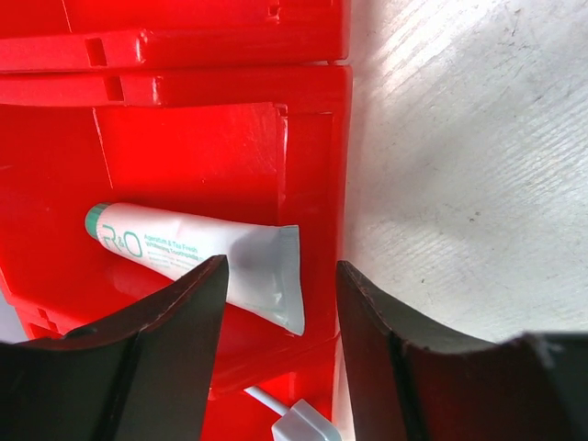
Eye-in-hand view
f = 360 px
Okay, pixel (473, 290) versus pixel (99, 140): which one's closer to the camera?
Answer:
That's pixel (473, 290).
Okay, pixel (159, 211) versus pixel (282, 288): which one's closer to the camera?
Answer:
That's pixel (282, 288).
Estimate depth: pixel (261, 118).
Answer:
Close to 17.3 cm.
What's the spatial distance between pixel (448, 243) and pixel (159, 211)?
Answer:
14.7 cm or so.
depth from camera for pixel (302, 417)
Answer:
It's about 17.8 cm away.
Give me the range from the camera to pixel (448, 243).
Answer:
I'd say 16.2 cm.
